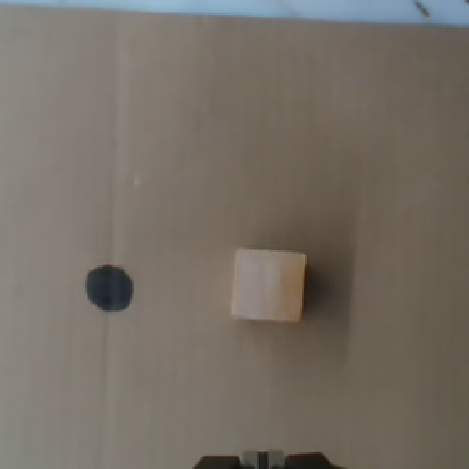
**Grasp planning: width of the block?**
Around 0.029 meters, I'd say.

